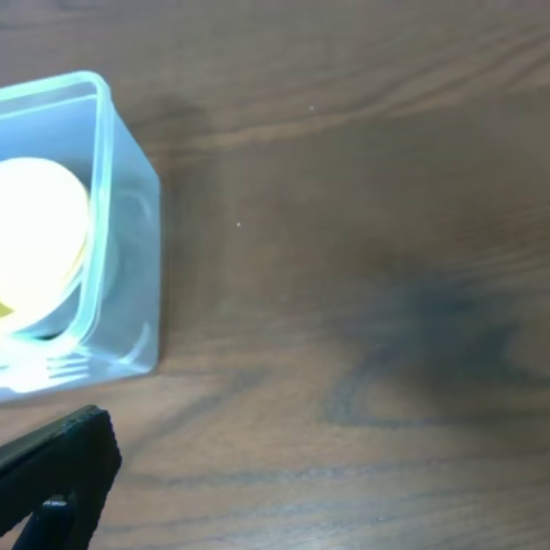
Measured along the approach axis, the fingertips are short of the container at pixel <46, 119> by 26.3 centimeters.
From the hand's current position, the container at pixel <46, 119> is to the left.
